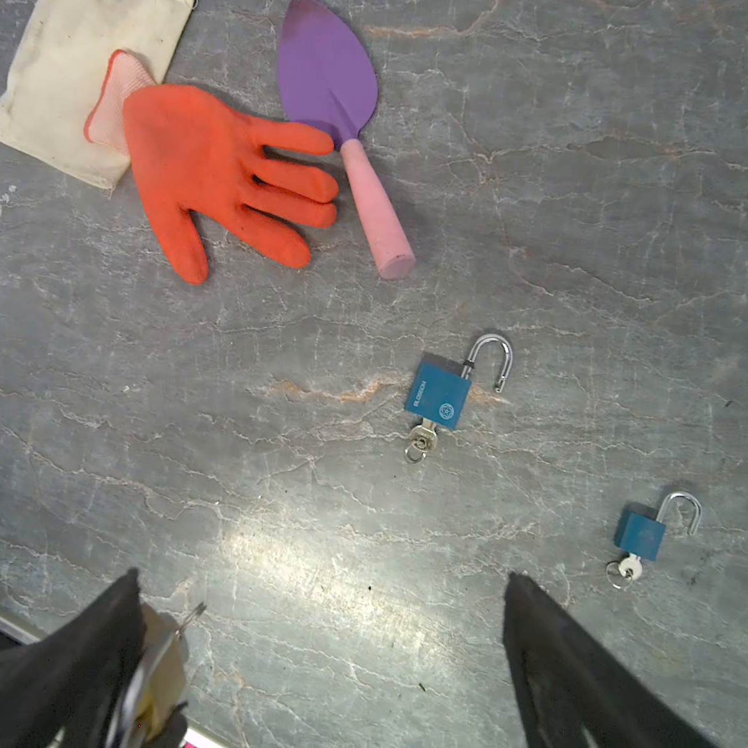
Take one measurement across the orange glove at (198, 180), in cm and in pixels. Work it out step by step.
Real size ≈ 12.6 cm
Edges: (138, 190), (300, 165)
Size in the image = √((300 - 138)² + (190 - 165)²) = 164 px
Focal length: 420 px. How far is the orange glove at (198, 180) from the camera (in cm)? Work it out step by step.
Distance from the camera = focal length · real size / size in the image = 420 · 12.6 / 164 = 32.3 cm
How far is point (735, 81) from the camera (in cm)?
29.4
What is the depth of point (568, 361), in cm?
29.8
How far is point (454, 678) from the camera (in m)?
0.30
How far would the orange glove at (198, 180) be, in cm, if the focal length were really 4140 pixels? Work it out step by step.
Distance from the camera = focal length · real size / size in the image = 4140 · 12.6 / 164 = 318.1 cm
